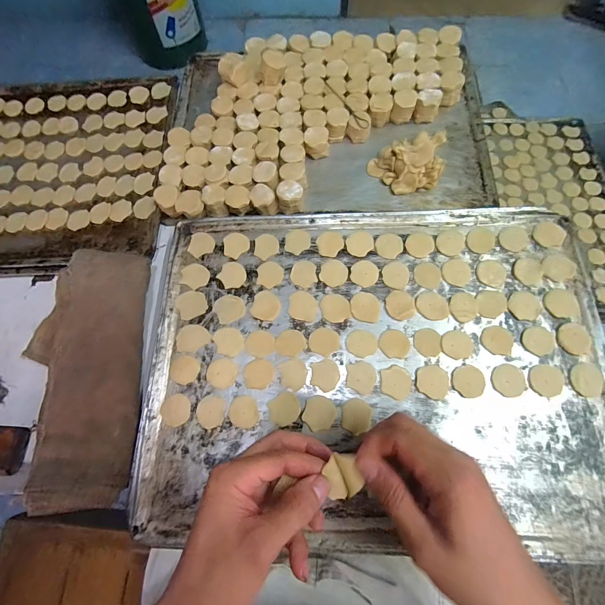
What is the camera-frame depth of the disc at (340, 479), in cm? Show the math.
Edges: (343, 453), (343, 500)
True size parallel to the image plane ≈ 3.6 cm
Size in the image = 500 − 453 = 47 px
Focal length ≈ 320 px
Depth = focal length × true size / size in the image = 320 × 3.6 / 47 = 24.5 cm
